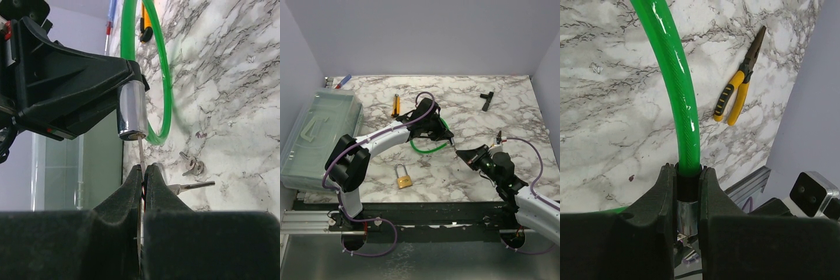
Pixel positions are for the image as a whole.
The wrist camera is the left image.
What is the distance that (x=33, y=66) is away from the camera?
0.192m

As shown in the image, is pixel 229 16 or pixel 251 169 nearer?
pixel 251 169

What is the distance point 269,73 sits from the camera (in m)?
0.201

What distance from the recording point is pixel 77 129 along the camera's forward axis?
0.208 m

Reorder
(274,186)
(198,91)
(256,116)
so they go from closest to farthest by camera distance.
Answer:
(274,186)
(256,116)
(198,91)

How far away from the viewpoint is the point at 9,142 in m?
0.208

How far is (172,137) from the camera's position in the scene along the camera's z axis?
36.9 centimetres

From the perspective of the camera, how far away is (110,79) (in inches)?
6.42

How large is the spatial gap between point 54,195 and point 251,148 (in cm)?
47.5

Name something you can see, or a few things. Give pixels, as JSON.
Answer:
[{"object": "key", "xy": [141, 151]}]

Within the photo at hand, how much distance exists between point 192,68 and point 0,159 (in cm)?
25.7

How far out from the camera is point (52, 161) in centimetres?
55.1

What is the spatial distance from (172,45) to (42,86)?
0.867ft

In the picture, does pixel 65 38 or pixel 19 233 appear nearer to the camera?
pixel 19 233

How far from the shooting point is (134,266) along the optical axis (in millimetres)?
69

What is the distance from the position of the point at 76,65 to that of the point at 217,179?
193mm

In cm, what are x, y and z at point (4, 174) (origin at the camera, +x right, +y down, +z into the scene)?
(-41.6, 10.7, 72.9)

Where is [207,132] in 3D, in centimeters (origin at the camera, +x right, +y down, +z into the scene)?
(8.6, -0.9, 28.3)
